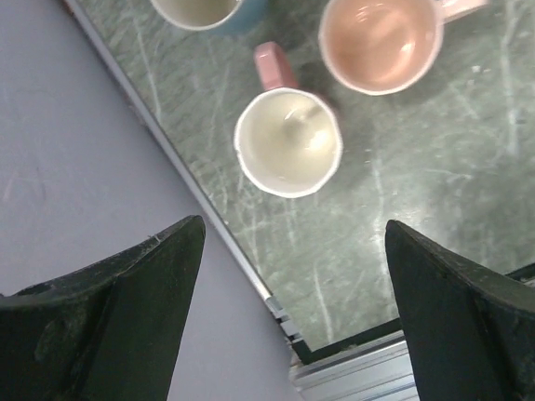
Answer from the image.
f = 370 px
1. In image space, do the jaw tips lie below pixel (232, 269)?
no
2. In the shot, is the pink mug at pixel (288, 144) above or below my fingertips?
above
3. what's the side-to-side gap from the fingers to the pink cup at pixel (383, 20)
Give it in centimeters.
right 7.6 cm
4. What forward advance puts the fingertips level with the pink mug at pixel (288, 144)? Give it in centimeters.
about 19.9 cm
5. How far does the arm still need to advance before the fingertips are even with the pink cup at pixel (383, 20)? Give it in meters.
about 0.251 m
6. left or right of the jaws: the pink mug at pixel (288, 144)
left
